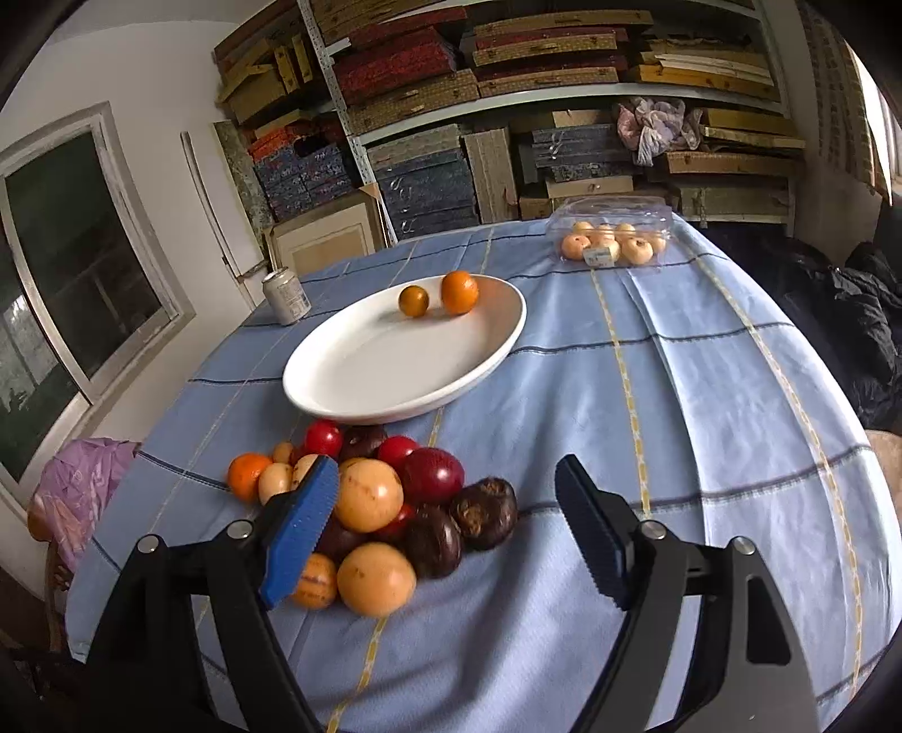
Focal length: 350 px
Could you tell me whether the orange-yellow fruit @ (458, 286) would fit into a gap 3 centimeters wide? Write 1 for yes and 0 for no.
0
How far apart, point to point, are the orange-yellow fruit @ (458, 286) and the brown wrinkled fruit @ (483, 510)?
About 25.7 centimeters
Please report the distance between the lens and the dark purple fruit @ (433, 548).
About 17.0 centimeters
